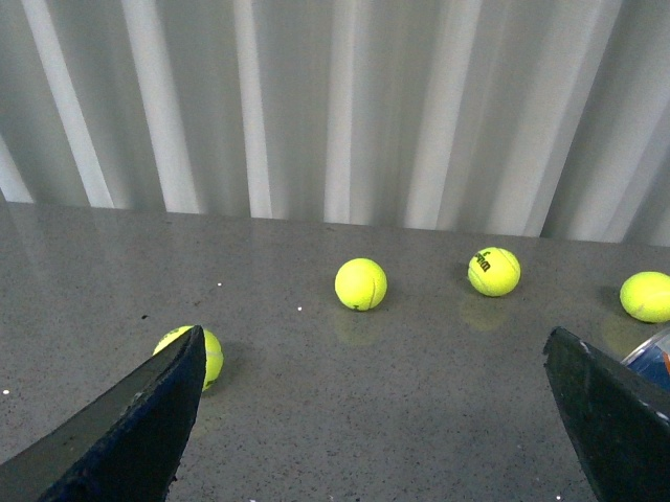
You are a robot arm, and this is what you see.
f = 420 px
[request] How far am I from the tennis ball @ (361,277), measured at the fingertips? Tell me briefly.
[reply] Distance from the fingertips to the tennis ball @ (361,277): 42.2 cm.
